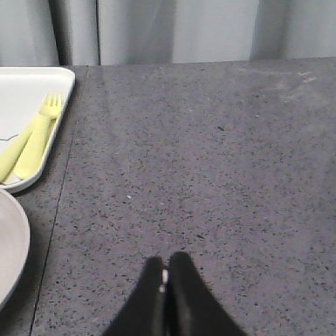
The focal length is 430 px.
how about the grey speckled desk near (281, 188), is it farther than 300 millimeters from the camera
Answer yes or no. Yes
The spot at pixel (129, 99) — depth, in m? 0.559 meters
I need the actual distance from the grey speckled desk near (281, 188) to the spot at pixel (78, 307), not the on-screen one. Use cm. 21.6 centimeters
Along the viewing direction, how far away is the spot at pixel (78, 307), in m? 0.304 meters
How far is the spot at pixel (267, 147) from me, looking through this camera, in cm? 46.8 centimeters
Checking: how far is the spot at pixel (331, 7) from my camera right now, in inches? 25.3 inches
